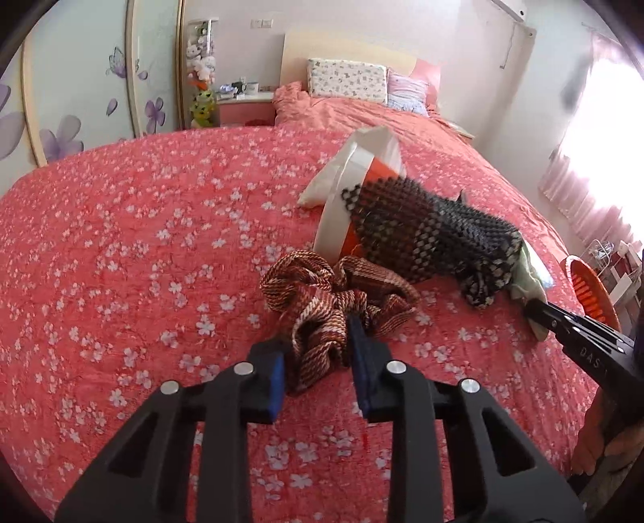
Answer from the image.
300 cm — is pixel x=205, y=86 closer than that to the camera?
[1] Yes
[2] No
[1] Yes
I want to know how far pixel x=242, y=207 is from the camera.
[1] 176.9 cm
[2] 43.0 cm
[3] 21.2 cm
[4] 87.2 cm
[3] 21.2 cm
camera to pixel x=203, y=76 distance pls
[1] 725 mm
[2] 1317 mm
[2] 1317 mm
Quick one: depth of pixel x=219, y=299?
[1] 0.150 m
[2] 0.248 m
[1] 0.150 m
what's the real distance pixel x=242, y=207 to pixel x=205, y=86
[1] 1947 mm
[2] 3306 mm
[1] 1947 mm
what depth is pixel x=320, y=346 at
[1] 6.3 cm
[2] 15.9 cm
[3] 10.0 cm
[3] 10.0 cm
